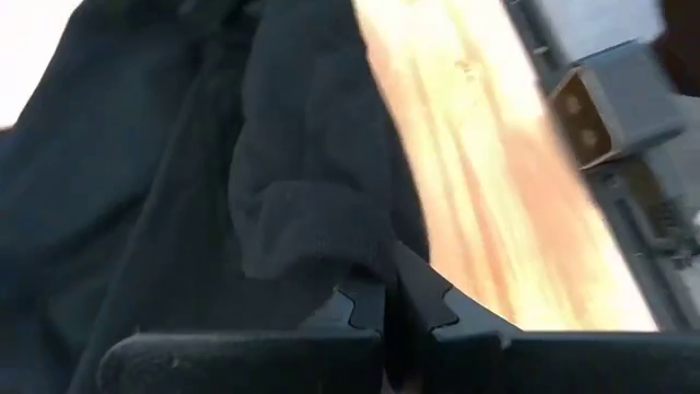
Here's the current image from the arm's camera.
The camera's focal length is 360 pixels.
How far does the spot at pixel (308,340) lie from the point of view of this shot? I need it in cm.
The spot at pixel (308,340) sits about 3 cm away.

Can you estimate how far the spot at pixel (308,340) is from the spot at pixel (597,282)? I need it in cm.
Roughly 20 cm.

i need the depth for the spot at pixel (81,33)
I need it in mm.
245 mm from the camera.

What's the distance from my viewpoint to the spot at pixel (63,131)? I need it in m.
I'd estimate 0.24 m.

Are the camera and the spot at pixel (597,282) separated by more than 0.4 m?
No

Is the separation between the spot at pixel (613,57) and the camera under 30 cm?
Yes

